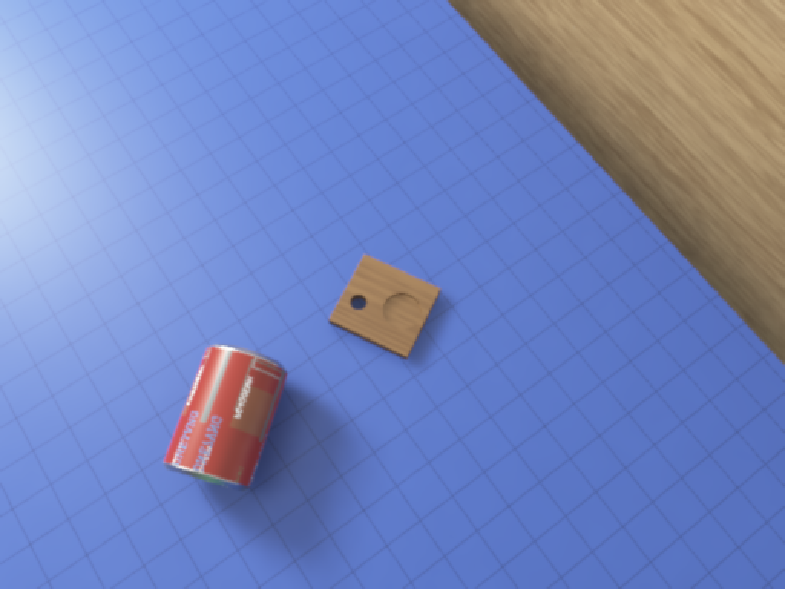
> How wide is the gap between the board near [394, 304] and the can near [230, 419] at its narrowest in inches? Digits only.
2.6
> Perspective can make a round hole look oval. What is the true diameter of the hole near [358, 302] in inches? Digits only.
0.6
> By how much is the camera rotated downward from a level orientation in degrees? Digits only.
70
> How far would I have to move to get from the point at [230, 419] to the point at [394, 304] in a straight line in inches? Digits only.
7.6
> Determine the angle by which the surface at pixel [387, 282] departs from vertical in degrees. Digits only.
90
